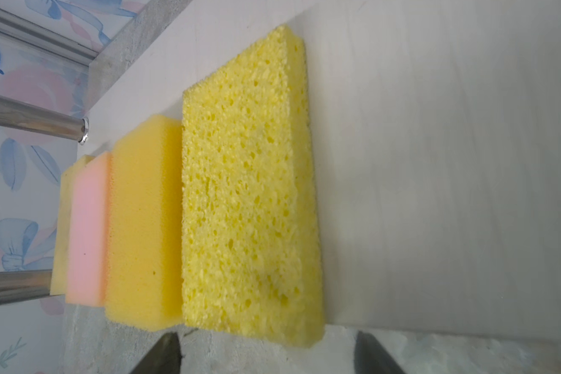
1. Looking at the pale yellow sponge at 252,256, would the pink sponge at 91,182 have to come closer to the camera or go farther from it to end up there?
a) closer b) farther
a
2. Across the image, toward the pale yellow sponge at 252,256, which way does the pink sponge at 91,182 need to go? Left or right?
a) left b) right
b
3. Using the pink sponge at 91,182 as the anchor, which vertical direction in the image is the pale yellow sponge at 252,256? Pick up or down.
a) up b) down
b
